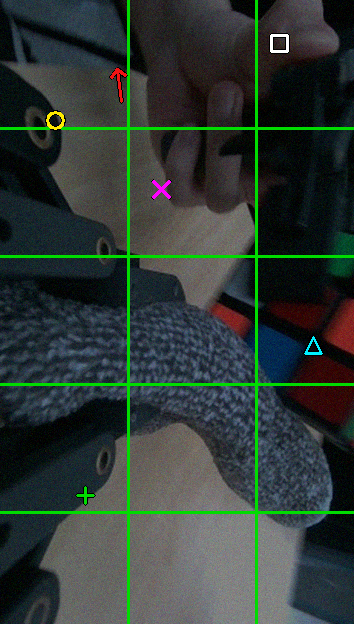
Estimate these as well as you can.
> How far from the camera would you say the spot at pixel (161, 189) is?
about 12.2 in
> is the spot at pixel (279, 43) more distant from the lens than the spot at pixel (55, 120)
yes
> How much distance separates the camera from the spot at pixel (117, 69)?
about 11.1 in
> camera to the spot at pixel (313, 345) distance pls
about 3.7 in
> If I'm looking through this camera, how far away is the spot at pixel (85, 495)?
about 2.6 in
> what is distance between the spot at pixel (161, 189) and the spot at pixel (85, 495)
about 11.3 in
